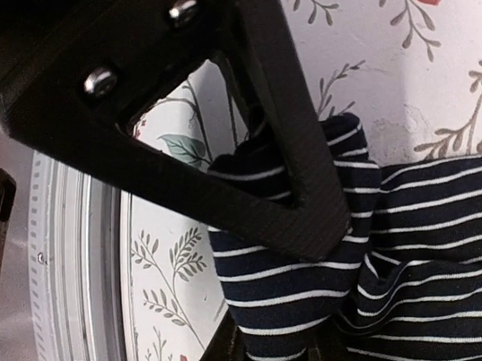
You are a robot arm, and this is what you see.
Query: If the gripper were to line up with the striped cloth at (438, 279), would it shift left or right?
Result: Looks like right.
